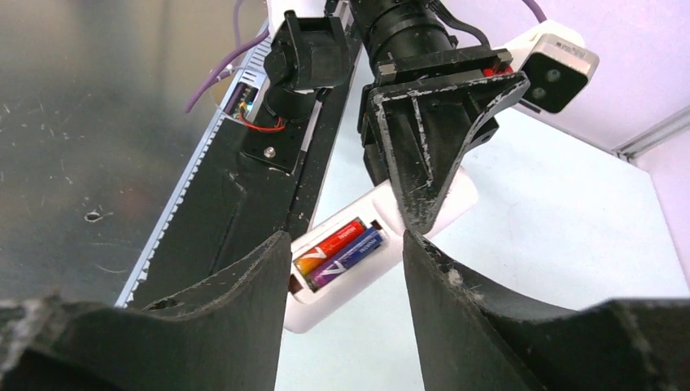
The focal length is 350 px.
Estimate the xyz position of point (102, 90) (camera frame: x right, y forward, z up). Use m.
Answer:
(-0.296, 0.417, 0.128)

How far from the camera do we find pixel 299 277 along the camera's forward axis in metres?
0.19

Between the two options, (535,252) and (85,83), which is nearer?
(85,83)

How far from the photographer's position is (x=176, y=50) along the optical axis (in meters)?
0.48

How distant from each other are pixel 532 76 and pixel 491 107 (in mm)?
68

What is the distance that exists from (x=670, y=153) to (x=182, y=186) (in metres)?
0.95

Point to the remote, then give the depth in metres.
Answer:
(351,284), 0.197 metres

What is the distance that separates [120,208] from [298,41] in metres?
0.26

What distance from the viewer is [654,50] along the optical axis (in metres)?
0.65

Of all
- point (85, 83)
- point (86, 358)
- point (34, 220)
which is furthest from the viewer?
point (85, 83)

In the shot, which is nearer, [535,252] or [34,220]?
[34,220]

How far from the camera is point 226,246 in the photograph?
38.6cm

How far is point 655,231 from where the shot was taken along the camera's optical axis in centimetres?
67.7

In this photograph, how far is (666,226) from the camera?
69.9 centimetres

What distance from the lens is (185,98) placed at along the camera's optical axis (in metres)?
0.45

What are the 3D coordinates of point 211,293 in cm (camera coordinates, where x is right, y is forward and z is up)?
(-3.1, 8.0, -2.2)

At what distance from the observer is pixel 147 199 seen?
380 millimetres

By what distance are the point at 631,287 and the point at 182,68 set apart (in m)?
0.78
